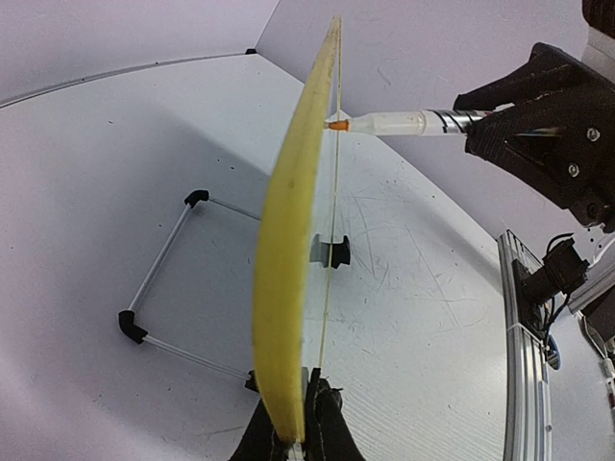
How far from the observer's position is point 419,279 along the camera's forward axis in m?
0.41

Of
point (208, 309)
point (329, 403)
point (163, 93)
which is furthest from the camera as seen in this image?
point (163, 93)

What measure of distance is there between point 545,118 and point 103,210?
317 mm

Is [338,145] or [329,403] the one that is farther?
[338,145]

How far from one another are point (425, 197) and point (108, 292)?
54.8 cm

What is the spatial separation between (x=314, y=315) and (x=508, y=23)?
0.65 m

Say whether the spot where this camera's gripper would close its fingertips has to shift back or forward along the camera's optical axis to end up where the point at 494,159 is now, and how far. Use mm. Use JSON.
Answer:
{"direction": "forward", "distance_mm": 30}

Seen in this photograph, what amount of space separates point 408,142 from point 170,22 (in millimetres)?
539

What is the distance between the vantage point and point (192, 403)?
19.2cm

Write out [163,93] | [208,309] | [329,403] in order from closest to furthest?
[329,403] < [208,309] < [163,93]

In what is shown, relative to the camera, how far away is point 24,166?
0.772 ft

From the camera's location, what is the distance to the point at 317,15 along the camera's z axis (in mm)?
637

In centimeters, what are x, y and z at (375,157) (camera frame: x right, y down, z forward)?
(14.3, -12.5, 59.5)

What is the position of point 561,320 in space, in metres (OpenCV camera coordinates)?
(0.616, 0.225, 0.574)

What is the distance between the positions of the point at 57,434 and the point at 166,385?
3.34 inches

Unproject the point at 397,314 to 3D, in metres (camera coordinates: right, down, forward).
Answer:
(0.109, 0.100, 0.343)

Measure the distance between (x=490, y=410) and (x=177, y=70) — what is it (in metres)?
0.68

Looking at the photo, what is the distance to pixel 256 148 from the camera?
1.408ft

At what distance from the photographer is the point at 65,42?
31.6 centimetres

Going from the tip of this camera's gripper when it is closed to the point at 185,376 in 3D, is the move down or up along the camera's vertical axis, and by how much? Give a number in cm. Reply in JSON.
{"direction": "down", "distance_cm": 5.5}

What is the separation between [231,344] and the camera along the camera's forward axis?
23.6 centimetres

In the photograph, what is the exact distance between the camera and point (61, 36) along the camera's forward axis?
0.992ft

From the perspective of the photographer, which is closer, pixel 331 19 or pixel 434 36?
pixel 434 36

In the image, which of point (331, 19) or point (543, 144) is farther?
point (331, 19)

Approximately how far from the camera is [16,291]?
172mm

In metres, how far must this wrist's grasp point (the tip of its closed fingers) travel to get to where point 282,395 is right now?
0.05

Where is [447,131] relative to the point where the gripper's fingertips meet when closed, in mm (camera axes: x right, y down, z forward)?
(58, -89, 24)
